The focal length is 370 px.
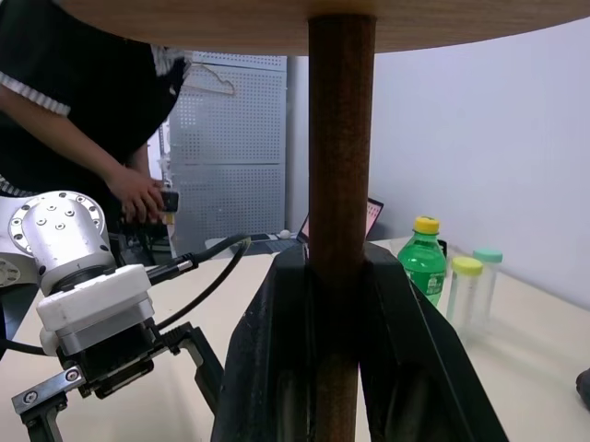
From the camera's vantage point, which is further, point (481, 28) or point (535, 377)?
point (535, 377)

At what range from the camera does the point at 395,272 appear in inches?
2.98

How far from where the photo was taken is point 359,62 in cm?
7.1

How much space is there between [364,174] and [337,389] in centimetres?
5.0

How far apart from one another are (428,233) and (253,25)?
43.8 centimetres

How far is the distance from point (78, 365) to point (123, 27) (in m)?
0.19

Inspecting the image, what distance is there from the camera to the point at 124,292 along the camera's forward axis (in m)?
0.18

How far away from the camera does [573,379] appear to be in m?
0.41

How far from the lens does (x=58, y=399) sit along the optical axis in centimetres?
19.8

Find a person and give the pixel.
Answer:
[83, 102]

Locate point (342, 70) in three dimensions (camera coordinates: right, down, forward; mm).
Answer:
(10, -29, 71)

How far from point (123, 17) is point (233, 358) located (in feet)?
0.24

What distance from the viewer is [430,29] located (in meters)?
0.08

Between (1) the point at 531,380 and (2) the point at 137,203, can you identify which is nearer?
(1) the point at 531,380

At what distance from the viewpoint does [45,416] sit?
19.4cm

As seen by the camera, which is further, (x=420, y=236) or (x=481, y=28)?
(x=420, y=236)

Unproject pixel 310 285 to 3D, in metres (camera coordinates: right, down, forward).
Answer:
(0.004, 0.014, 0.077)

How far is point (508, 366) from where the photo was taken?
16.90 inches
